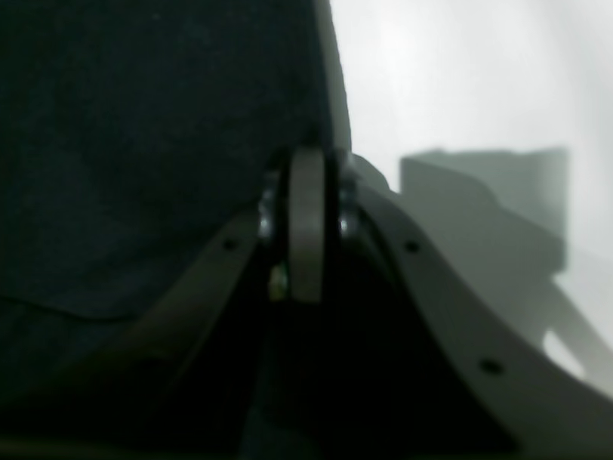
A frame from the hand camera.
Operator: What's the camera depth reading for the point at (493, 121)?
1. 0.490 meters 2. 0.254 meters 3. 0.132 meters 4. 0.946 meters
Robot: 3
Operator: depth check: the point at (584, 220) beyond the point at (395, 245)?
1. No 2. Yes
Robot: 2
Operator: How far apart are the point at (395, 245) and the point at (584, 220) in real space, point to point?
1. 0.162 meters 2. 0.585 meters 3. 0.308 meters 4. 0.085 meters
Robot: 4
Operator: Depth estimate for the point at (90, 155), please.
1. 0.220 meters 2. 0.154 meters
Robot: 2
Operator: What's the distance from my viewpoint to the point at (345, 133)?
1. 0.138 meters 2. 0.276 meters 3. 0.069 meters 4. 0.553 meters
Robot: 1
